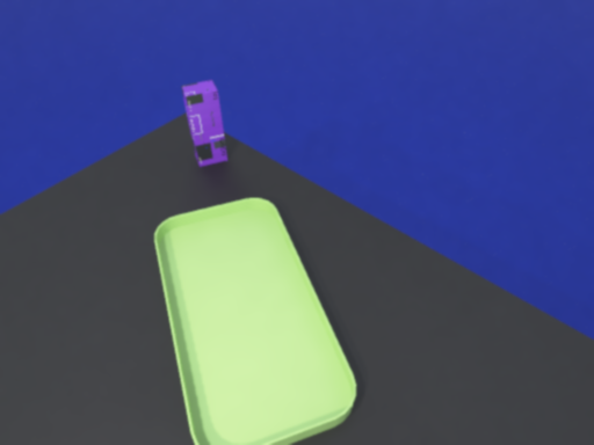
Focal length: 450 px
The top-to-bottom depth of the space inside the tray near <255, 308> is 2 cm.
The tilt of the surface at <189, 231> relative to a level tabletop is 1°.
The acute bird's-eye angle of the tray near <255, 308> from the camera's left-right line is 70°.
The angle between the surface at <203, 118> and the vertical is 0°.
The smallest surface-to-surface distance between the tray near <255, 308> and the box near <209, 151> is 13 cm.
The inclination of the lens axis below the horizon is 47°.
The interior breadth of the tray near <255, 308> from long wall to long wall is 18 cm.
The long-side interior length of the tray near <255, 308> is 35 cm.
